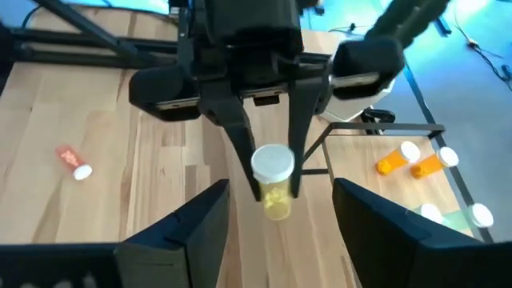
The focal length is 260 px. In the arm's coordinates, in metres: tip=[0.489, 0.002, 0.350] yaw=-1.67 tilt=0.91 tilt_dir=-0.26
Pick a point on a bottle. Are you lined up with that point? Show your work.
Bottle: pixel (273, 180)
Where the gripper would land if it went straight down: (222, 268)
Error right in the picture ≈ 0.006 m
Error up in the picture ≈ 0.022 m
Picture right, in the arm's axes = (cos(yaw), sin(yaw)) = (cos(-1.67), sin(-1.67)) = (-0.099, -0.995)
Picture up, in the arm's axes = (-sin(yaw), cos(yaw)) = (0.995, -0.099)
Move = error right × picture right + error up × picture up = 0.006 × (-0.099, -0.995) + 0.022 × (0.995, -0.099) = (0.021, -0.008) m
New position = tip + move = (0.489, 0.002) + (0.021, -0.008) = (0.510, -0.006) m
Distance to move = √(0.021² + (-0.008)²) = 0.022 m
Lined up (within 0.02 m)? 0.022 ≥ 0.02, so no
